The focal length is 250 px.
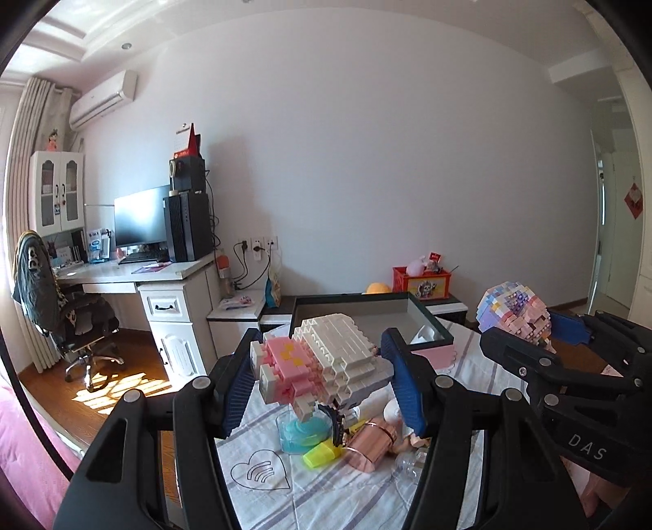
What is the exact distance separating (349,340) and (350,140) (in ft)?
5.25

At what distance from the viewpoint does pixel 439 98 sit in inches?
53.34

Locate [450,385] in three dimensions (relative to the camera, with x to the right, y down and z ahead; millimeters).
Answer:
(43, 38, 68)

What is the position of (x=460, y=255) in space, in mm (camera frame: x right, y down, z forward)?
(1018, -90, 1615)

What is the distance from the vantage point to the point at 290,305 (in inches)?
58.70

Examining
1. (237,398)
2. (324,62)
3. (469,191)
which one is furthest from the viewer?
(469,191)

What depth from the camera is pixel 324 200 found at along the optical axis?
59.98 inches

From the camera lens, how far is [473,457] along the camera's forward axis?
19.2cm

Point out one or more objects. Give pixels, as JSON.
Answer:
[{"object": "striped cloth", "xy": [285, 489]}]

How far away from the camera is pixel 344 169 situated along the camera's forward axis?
4.863 feet

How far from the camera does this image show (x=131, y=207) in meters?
1.34

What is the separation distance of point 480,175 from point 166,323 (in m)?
2.24

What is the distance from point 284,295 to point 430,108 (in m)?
1.67

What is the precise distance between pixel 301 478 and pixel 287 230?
144.6 centimetres

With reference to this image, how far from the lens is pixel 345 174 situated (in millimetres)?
1489

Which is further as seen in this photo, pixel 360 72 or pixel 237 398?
pixel 360 72

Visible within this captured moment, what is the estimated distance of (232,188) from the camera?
1490 mm

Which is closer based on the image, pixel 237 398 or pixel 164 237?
pixel 237 398
